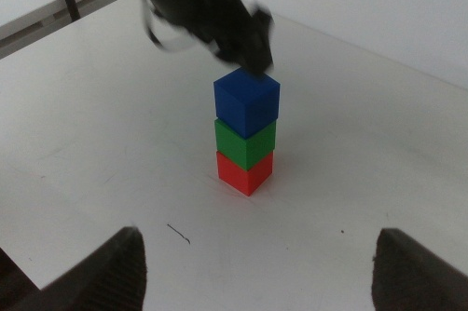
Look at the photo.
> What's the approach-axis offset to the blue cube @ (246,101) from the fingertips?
297mm
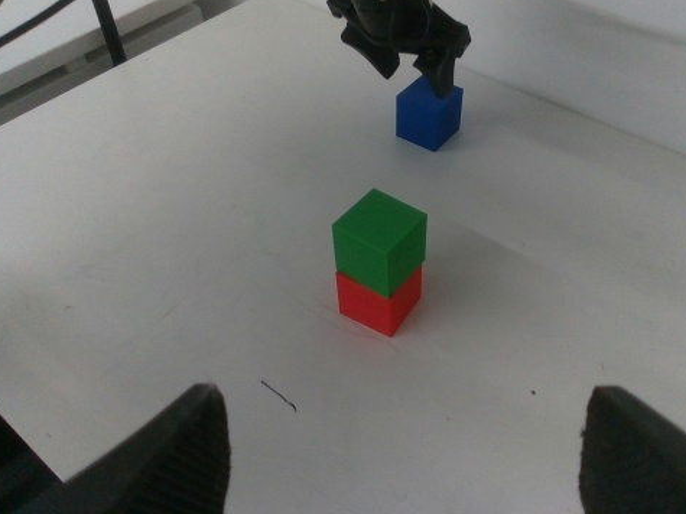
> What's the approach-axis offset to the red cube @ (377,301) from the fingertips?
351mm
